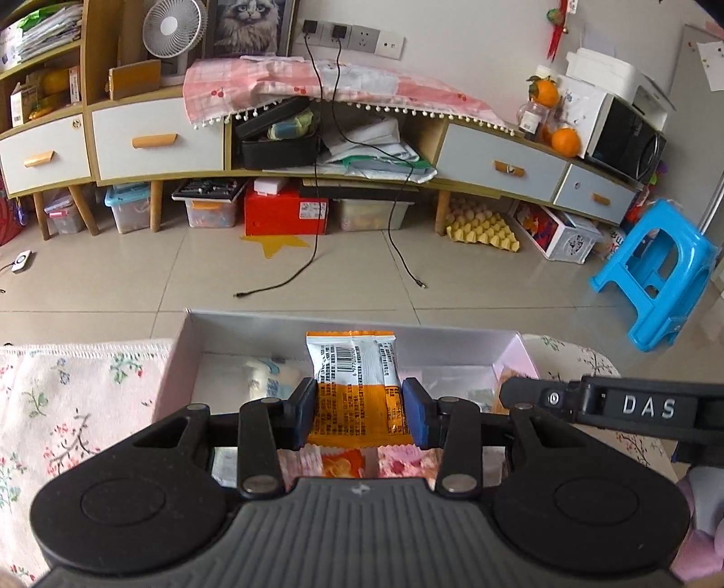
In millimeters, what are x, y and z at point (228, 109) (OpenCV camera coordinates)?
(-296, -449, 626)

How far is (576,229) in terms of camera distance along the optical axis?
1.038 meters

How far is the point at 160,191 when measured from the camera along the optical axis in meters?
0.766

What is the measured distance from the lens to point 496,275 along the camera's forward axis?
3.191 ft

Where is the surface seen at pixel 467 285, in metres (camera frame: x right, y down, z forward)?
(0.303, -0.061, 0.908)

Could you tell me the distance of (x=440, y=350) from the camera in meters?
0.252

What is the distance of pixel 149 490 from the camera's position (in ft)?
0.163

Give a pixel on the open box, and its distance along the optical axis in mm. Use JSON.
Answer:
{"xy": [254, 324], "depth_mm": 213}

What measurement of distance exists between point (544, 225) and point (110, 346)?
1.341 metres

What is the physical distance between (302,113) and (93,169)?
0.576 meters

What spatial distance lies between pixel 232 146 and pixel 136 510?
2.733 ft

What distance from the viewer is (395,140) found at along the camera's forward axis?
0.824m

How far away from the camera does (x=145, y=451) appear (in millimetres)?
62

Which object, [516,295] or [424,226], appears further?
[424,226]

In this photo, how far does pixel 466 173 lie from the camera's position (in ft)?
2.862

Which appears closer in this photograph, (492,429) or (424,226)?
(492,429)

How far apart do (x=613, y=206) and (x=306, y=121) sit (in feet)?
3.945
